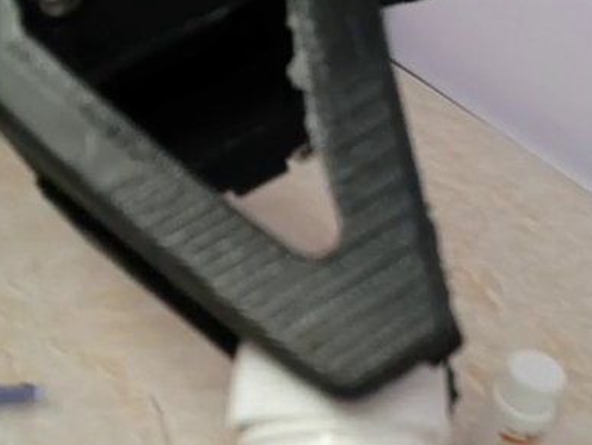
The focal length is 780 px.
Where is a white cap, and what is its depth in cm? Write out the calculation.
Location: (534, 381)
Opposite edges: (506, 370), (559, 396)
Apparent size = √((559 − 506)² + (396 − 370)²) = 59 px
Real size ≈ 2.8 cm
Distance from the camera = focal length × real size / apparent size = 780 × 2.8 / 59 = 37.0 cm
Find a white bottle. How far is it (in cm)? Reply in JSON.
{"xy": [517, 419], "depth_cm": 35.7}
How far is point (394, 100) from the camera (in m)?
0.089
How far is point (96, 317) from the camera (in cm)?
41.9
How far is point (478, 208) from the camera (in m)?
0.624
